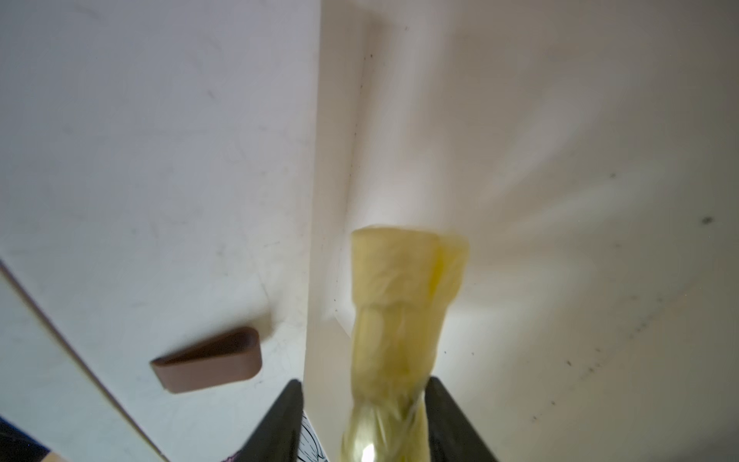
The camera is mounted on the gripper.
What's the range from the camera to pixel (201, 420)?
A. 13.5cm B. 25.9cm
A
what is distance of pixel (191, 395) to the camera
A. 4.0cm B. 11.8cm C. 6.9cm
B
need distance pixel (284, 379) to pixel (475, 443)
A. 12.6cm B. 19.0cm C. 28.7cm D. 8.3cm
A
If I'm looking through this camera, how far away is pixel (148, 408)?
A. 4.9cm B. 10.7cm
B
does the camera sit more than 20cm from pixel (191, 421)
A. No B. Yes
A
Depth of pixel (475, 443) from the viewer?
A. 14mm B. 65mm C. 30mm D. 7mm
B
